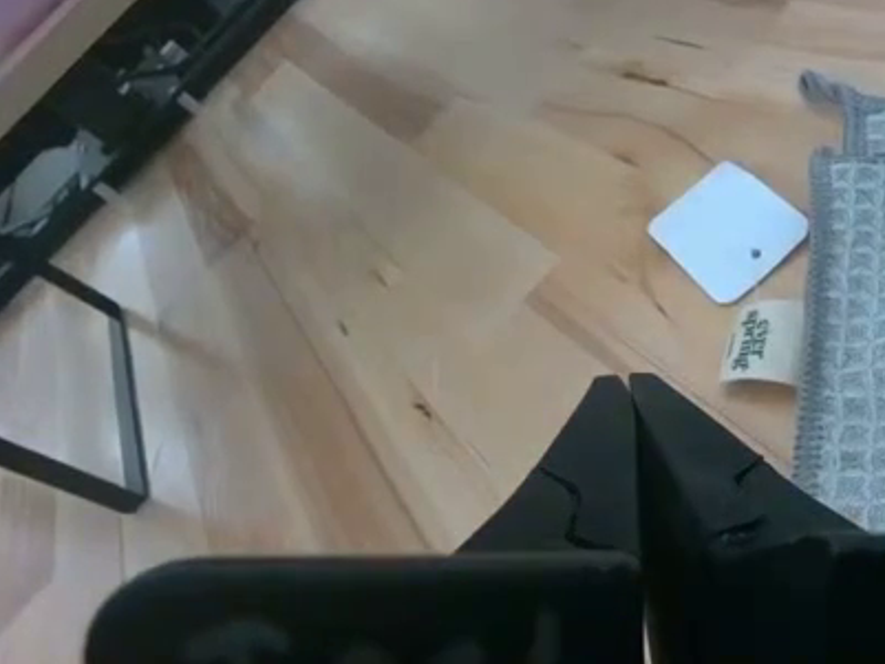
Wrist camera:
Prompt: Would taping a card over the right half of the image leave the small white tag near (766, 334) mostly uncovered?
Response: no

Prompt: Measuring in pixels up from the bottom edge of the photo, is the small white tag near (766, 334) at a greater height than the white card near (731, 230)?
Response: no

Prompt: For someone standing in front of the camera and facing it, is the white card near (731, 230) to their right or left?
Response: left

